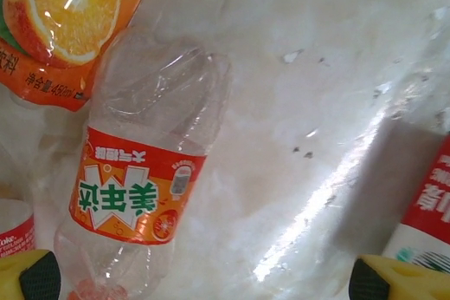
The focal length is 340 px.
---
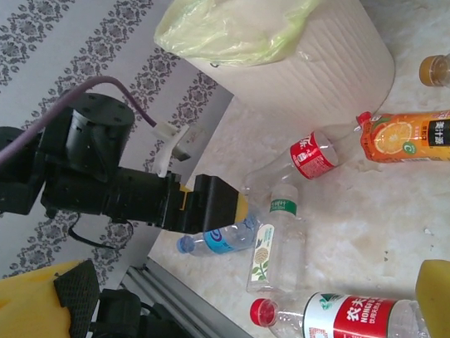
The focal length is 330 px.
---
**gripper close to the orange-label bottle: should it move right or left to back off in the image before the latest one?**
right

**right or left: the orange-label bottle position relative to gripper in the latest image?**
right

